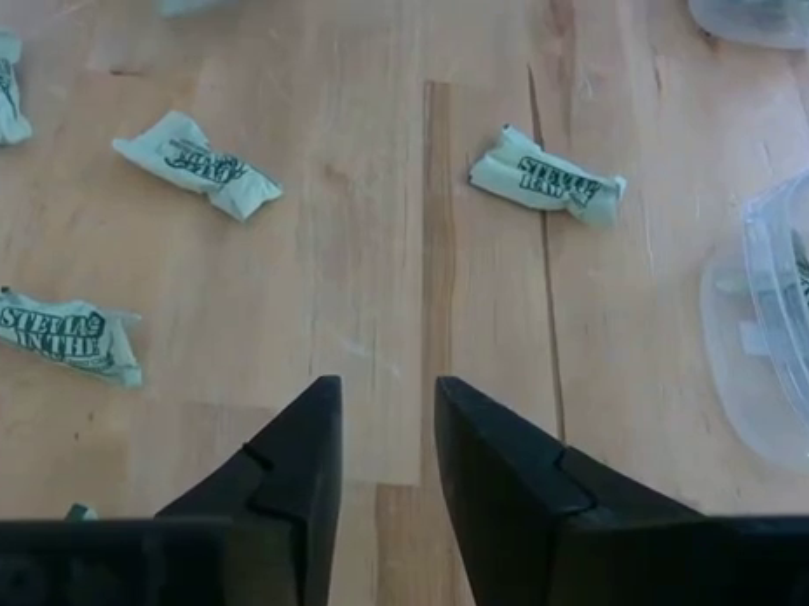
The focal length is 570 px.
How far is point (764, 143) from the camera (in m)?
0.229
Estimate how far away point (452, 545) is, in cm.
16.4
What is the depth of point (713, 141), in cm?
22.7
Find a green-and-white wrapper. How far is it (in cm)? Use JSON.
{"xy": [68, 331], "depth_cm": 16.5}
